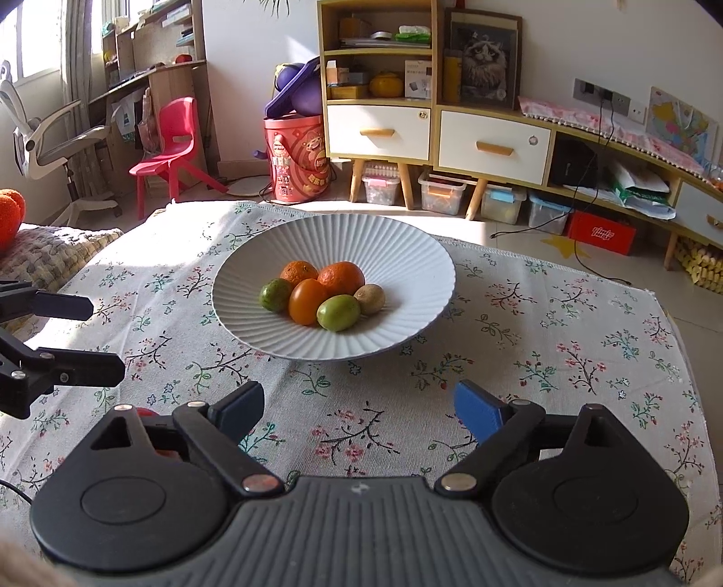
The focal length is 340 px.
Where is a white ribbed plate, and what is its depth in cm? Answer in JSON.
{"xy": [407, 253], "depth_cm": 32.0}
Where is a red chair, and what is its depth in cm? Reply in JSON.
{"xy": [174, 145], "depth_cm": 127.3}
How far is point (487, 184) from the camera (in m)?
1.049
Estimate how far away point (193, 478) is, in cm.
5.3
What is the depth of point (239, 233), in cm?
41.5
